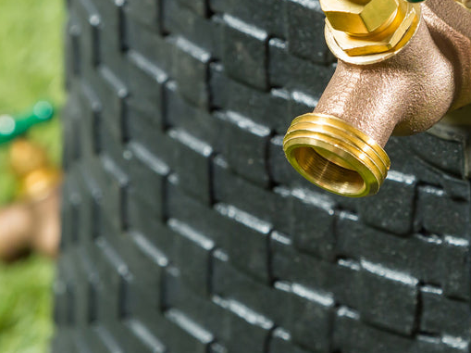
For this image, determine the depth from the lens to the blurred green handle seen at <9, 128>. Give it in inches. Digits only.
35.1
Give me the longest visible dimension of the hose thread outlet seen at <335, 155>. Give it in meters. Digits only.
0.028
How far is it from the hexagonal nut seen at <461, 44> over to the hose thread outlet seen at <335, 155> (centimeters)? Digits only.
5.4
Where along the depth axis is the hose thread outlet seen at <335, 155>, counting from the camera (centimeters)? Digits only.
48.4
